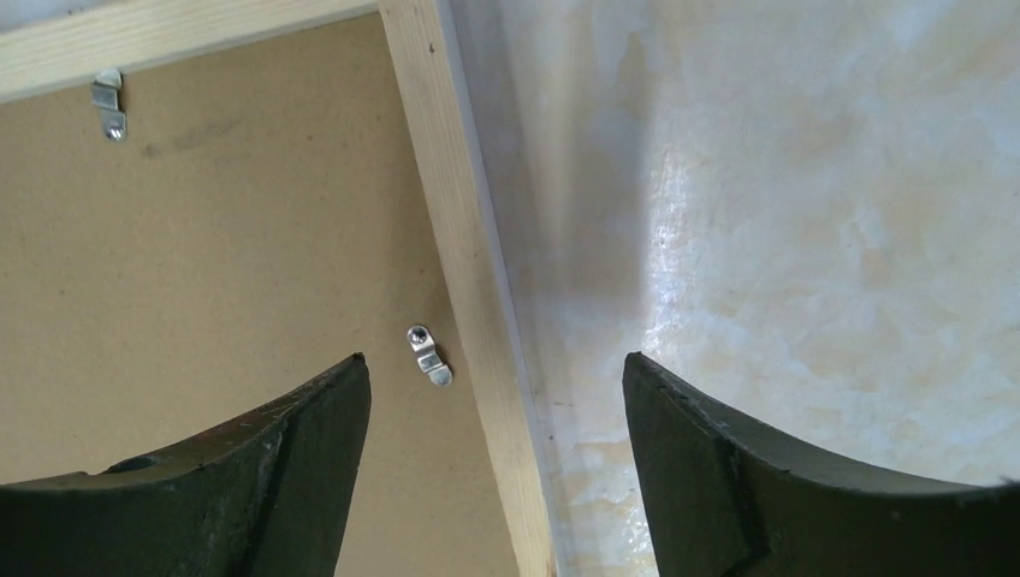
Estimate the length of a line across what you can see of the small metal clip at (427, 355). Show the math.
Real size ≈ 2.5 cm
Edges: (411, 326), (445, 386)
Size in pixels = √((445 - 411)² + (386 - 326)²) = 69 px
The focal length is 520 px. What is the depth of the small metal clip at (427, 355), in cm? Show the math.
Distance from the camera = focal length × real size / size in pixels = 520 × 2.5 / 69 = 18.8 cm
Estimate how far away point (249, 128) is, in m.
0.154
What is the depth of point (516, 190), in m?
0.163
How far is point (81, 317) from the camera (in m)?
0.181
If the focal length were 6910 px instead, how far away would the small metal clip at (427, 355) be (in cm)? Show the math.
Distance from the camera = focal length × real size / size in pixels = 6910 × 2.5 / 69 = 250.4 cm
